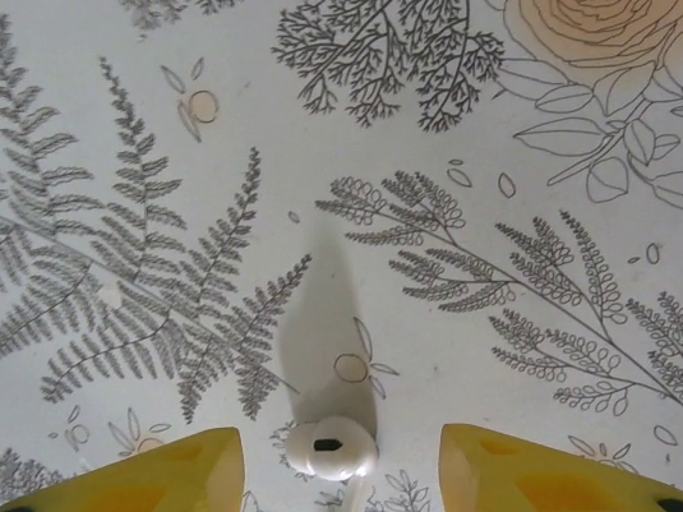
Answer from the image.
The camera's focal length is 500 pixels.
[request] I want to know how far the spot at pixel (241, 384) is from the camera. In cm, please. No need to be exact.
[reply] I'd estimate 13 centimetres.
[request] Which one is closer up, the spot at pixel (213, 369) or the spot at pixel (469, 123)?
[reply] Pretty sure it's the spot at pixel (469, 123).
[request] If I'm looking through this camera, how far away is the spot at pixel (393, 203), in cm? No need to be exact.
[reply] The depth is 12 centimetres.
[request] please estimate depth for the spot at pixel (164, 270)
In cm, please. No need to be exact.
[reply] 13 centimetres or so.
